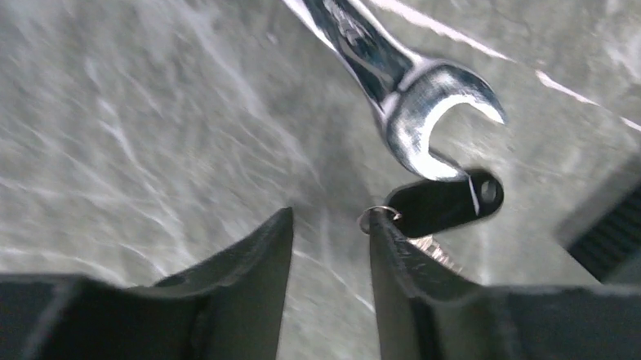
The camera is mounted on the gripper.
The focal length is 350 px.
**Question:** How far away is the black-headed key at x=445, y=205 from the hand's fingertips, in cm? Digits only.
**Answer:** 4.9

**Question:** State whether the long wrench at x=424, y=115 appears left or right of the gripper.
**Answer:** right

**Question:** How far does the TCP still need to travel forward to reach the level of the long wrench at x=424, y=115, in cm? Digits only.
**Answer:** 1.9

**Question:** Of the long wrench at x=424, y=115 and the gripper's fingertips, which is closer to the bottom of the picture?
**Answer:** the gripper's fingertips

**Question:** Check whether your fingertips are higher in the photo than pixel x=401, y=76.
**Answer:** no

